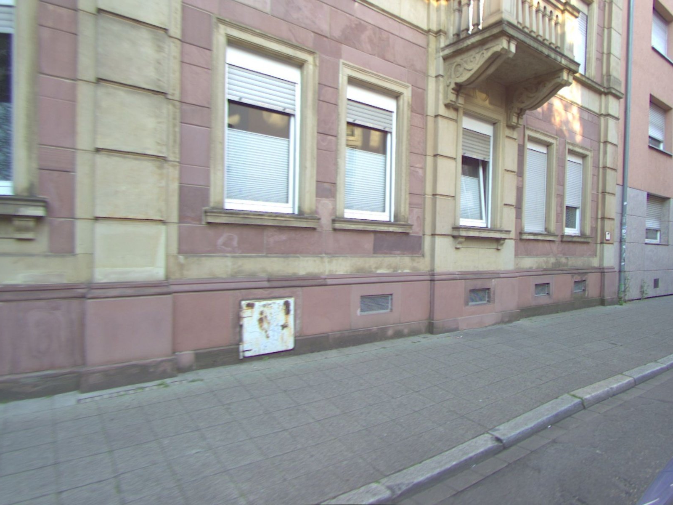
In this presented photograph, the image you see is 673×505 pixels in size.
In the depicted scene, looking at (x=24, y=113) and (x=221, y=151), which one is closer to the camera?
(x=24, y=113)

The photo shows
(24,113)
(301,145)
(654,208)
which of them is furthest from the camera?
(654,208)

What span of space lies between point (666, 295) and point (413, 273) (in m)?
10.7

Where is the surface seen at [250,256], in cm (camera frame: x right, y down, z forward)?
(-98, 4, 485)

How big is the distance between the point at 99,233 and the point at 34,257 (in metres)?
0.52

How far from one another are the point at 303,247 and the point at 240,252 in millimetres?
844

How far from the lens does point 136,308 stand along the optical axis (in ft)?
13.3

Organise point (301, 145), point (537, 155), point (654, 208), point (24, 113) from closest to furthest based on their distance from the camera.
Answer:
point (24, 113)
point (301, 145)
point (537, 155)
point (654, 208)

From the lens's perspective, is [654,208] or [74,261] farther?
[654,208]

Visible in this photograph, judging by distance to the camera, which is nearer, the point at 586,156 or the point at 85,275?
the point at 85,275

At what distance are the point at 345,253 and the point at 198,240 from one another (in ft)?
6.40

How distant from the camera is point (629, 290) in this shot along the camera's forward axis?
427 inches

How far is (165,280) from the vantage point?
4198mm

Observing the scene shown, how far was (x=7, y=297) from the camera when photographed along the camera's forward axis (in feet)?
11.8

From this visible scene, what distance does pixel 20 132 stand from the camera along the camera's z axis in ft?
12.1

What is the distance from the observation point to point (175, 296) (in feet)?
14.1

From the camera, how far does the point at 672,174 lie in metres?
12.5

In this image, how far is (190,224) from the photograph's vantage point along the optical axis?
450cm

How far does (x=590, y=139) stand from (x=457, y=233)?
215 inches

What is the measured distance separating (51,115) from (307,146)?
263cm

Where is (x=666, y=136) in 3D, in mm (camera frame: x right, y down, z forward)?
(10471, -3548, 12792)

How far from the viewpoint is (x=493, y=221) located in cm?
751

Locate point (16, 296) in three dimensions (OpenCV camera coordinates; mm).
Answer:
(-2693, 361, 3637)
